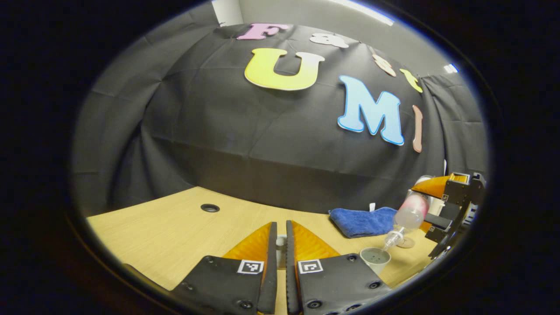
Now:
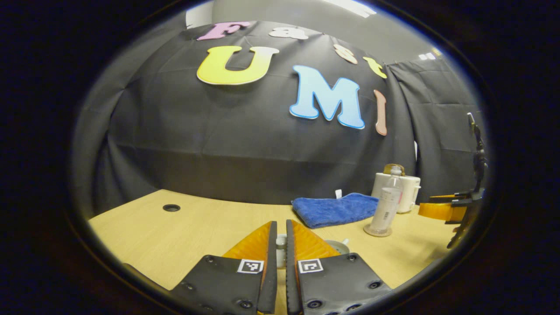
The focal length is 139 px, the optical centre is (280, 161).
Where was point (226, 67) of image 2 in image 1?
[275, 71]
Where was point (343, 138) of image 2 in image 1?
[383, 152]
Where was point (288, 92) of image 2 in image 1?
[335, 103]
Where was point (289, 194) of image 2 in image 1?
[329, 204]
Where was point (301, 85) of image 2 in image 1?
[348, 97]
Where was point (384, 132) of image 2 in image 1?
[419, 149]
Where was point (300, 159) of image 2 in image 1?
[344, 171]
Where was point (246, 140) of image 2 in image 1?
[294, 147]
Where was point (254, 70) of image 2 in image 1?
[304, 77]
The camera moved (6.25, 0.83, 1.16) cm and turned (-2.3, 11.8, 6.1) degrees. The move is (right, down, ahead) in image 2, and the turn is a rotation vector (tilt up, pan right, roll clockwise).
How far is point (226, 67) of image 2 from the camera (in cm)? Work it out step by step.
Same point in image 1: (275, 71)
Lens distortion: too large to triangulate
Estimated depth ≈ 44.1 cm
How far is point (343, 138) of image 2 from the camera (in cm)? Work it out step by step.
Same point in image 1: (383, 152)
Lens distortion: too large to triangulate
Estimated depth ≈ 54.9 cm
